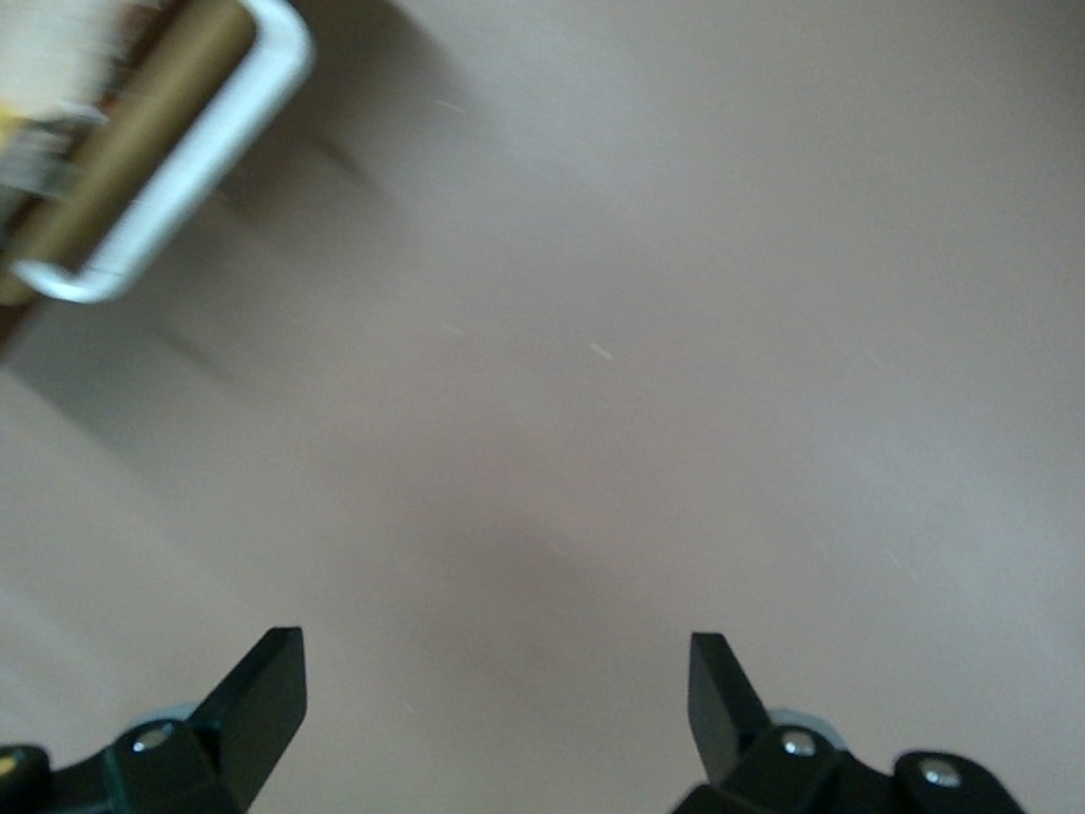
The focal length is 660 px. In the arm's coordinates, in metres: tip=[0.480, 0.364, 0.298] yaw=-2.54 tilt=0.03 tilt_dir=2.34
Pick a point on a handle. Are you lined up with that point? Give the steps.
Handle: at (170, 187)
Going straight down, the gripper lands at: (525, 432)
Offset right in the picture ≈ -0.155 m
Offset up in the picture ≈ 0.143 m
Picture right, in the arm's axes = (cos(yaw), sin(yaw)) = (cos(-2.54), sin(-2.54)) = (-0.824, -0.566)
Picture up, in the arm's axes = (-sin(yaw), cos(yaw)) = (0.566, -0.824)
Move = offset right * picture right + offset up * picture up = -0.155 * (-0.824, -0.566) + 0.143 * (0.566, -0.824) = (0.209, -0.030) m
Target = tip + move = (0.480, 0.364) + (0.209, -0.030) = (0.689, 0.334) m
Length of the move = sqrt(0.209^2 + (-0.030)^2) = 0.211 m
Lined up (within 0.02 m)? 0.211 >= 0.02, so no
